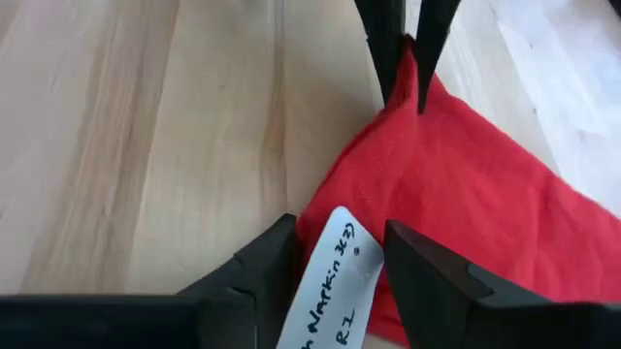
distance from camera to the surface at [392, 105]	12.0 centimetres
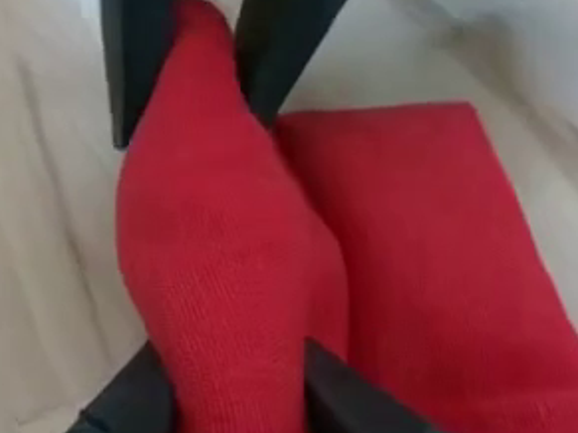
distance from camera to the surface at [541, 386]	11.6 centimetres
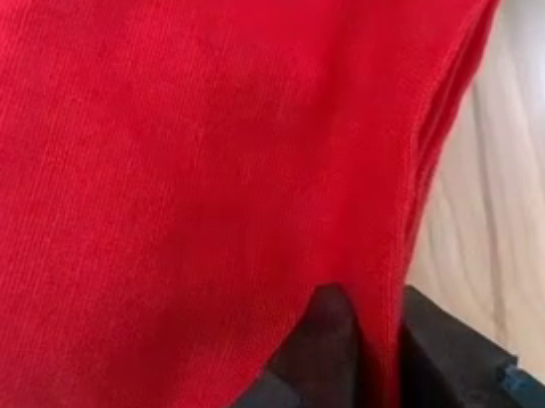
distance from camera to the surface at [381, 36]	12.2 centimetres
